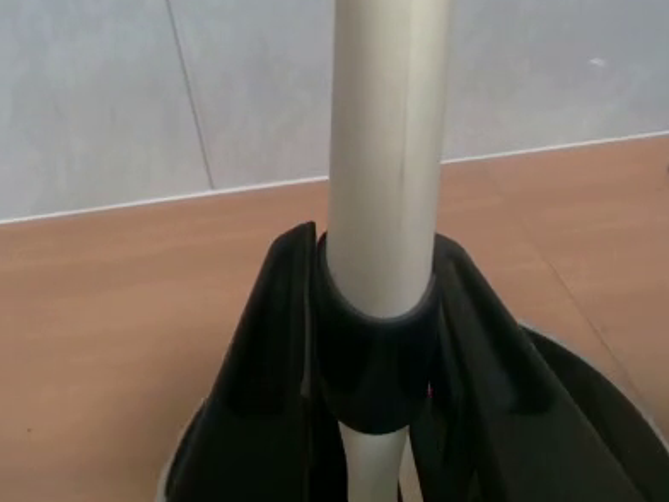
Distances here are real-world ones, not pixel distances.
The distance separating pixel column 248, row 262 and pixel column 664, row 159 is roughly 485 millimetres.
The camera is separated from pixel column 248, row 262 by 544 millimetres.
The camera depth at pixel column 251, row 127 is 613 millimetres.
